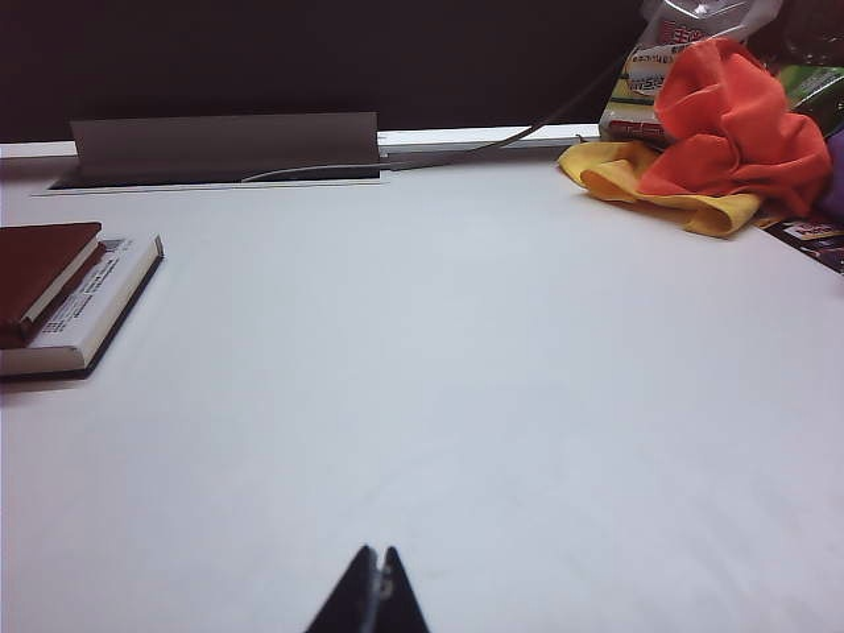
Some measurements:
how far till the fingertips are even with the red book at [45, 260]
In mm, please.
It's 301 mm.
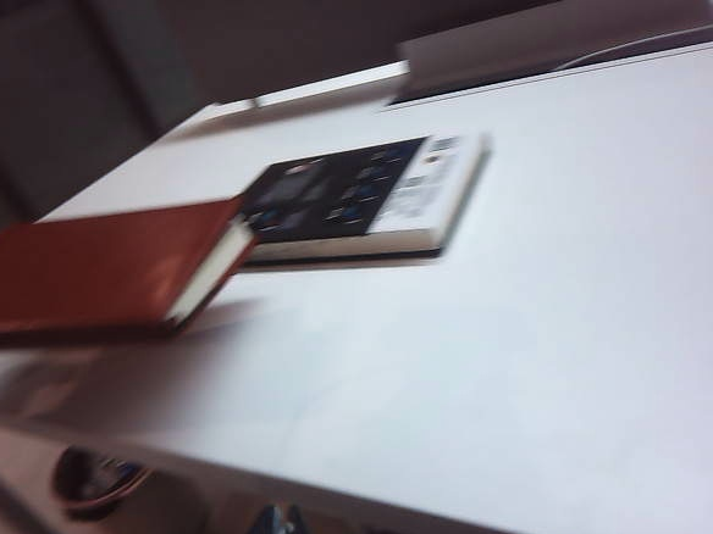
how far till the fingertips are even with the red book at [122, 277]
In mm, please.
It's 236 mm.
